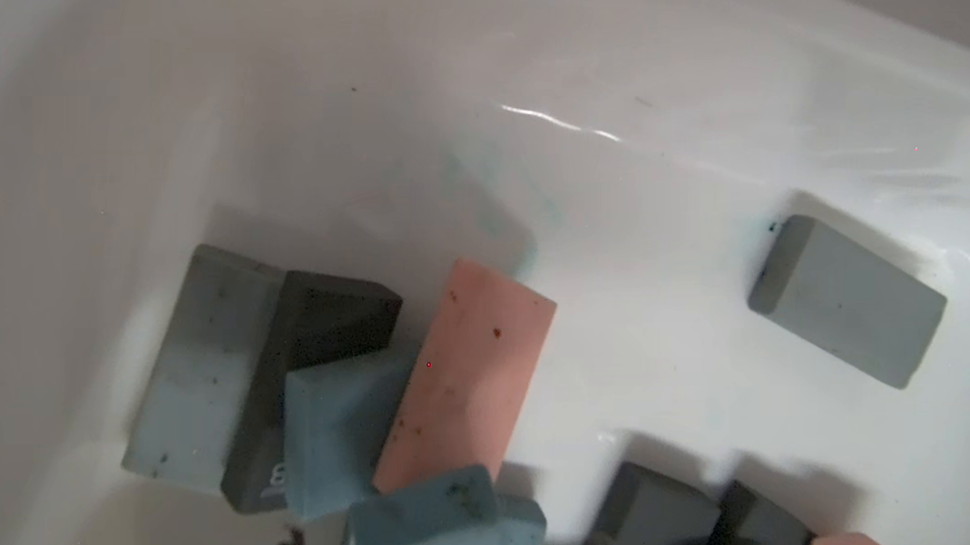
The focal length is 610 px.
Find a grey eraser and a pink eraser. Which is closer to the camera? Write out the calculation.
Grey eraser: at (829, 288), depth ≈ 14.5 cm
Pink eraser: at (478, 356), depth ≈ 11.9 cm
Comparison: 11.9 < 14.5
Answer: pink eraser
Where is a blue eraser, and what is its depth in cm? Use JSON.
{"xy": [339, 398], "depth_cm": 11.5}
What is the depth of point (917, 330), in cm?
15.2
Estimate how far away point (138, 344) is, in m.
0.132
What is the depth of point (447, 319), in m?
0.119
